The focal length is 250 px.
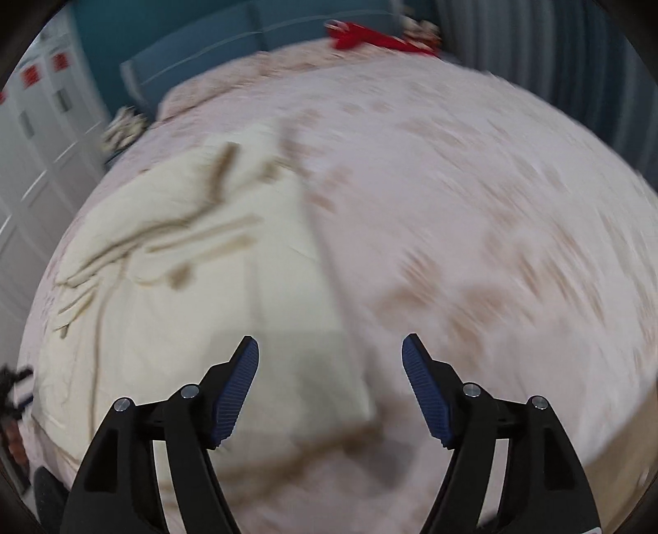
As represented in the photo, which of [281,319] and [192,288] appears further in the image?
[192,288]

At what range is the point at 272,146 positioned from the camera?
30.7 centimetres

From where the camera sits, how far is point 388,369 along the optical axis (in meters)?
0.16

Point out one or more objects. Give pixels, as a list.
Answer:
- headboard [230, 24]

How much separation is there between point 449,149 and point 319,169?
0.19m

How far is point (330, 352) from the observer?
0.494 feet

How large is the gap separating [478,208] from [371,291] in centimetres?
14.9

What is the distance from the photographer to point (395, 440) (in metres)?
0.13

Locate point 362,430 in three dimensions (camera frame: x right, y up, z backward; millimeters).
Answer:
(20, -95, -138)

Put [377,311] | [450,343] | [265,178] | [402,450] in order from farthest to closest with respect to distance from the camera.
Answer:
[265,178] > [377,311] > [450,343] > [402,450]

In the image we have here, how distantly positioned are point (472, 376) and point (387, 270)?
10.6cm

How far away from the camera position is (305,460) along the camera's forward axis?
0.13 meters

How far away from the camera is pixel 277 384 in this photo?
0.14 metres

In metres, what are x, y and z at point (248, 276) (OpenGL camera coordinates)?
(-0.063, 0.000, -0.192)

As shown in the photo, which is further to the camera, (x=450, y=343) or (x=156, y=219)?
(x=156, y=219)

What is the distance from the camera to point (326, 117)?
0.44 metres

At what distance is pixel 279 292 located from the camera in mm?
178

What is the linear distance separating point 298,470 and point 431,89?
30.85 inches
